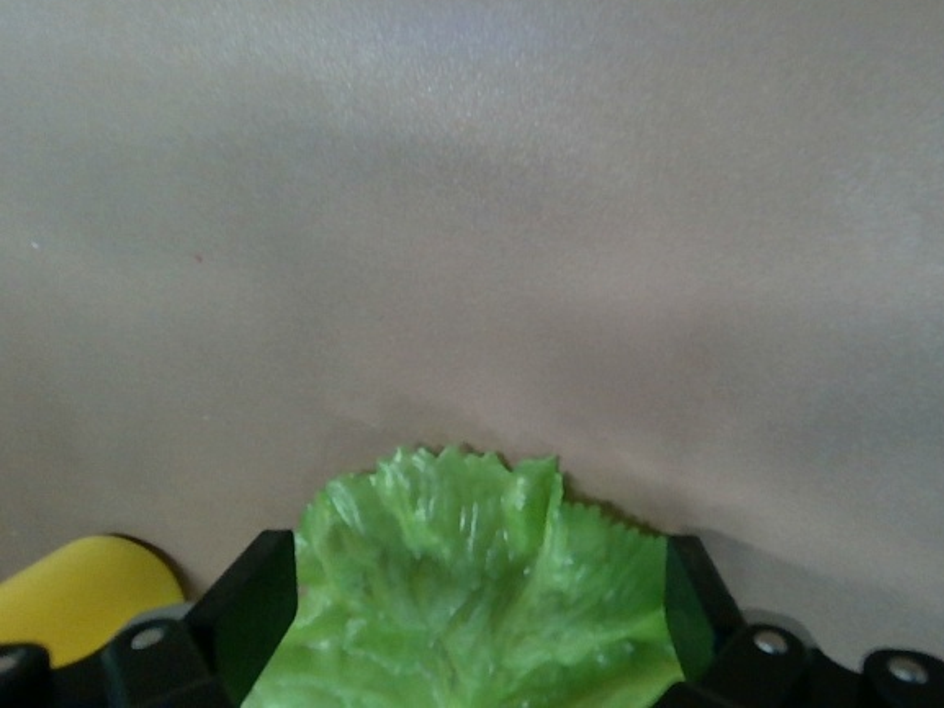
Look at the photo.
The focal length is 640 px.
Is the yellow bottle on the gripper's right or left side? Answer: Left.
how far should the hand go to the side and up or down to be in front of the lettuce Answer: 5 mm to the left, then 3 mm down.
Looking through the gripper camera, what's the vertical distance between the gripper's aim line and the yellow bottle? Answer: 11 mm down.
